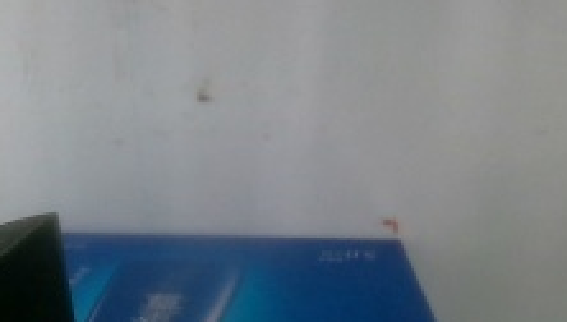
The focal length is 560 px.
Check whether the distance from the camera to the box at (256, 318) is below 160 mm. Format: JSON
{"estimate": false}

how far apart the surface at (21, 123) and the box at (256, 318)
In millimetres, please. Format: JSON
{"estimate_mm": 191}

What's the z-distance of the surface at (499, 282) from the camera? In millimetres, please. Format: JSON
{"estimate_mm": 344}

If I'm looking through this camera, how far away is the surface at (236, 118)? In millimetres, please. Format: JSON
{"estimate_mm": 325}

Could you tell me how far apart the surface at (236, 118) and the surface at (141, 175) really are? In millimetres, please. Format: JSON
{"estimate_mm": 67}

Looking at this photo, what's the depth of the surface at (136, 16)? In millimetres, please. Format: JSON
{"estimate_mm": 314}

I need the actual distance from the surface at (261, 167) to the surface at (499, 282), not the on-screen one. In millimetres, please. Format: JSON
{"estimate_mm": 166}

